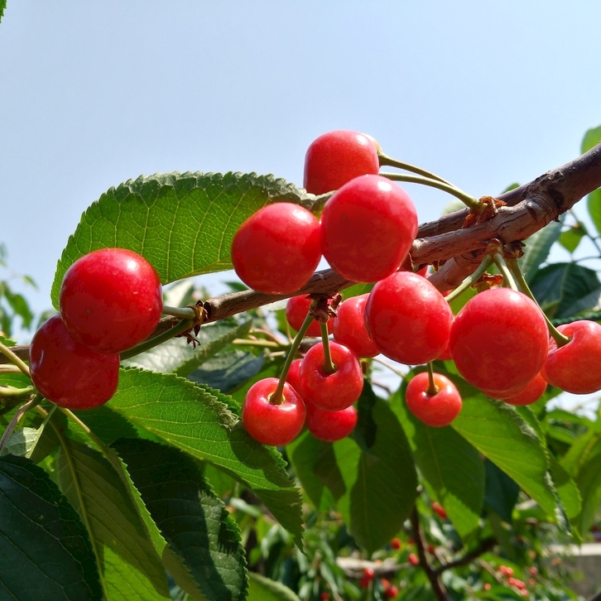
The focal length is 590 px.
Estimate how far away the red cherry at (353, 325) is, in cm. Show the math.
Edge pixels: (352, 297), (364, 357)
Real size: about 2.0 cm
Apparent size = sqrt((364 - 352)^2 + (357 - 297)^2) = 61 px
Depth = focal length * real size / apparent size = 590 * 2.0 / 61 = 19.3 cm
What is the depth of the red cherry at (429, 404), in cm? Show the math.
Edge pixels: (405, 399), (461, 399)
Real size: about 2.1 cm
Apparent size = 461 - 405 = 56 px
Depth = focal length * real size / apparent size = 590 * 2.1 / 56 = 22.1 cm
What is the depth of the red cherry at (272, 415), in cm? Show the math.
Edge pixels: (272, 377), (272, 446)
Real size: about 2.1 cm
Apparent size = 446 - 377 = 69 px
Depth = focal length * real size / apparent size = 590 * 2.1 / 69 = 18.0 cm
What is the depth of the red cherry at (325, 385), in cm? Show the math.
Edge pixels: (331, 340), (331, 410)
Real size: about 2.2 cm
Apparent size = 410 - 340 = 70 px
Depth = focal length * real size / apparent size = 590 * 2.2 / 70 = 18.5 cm
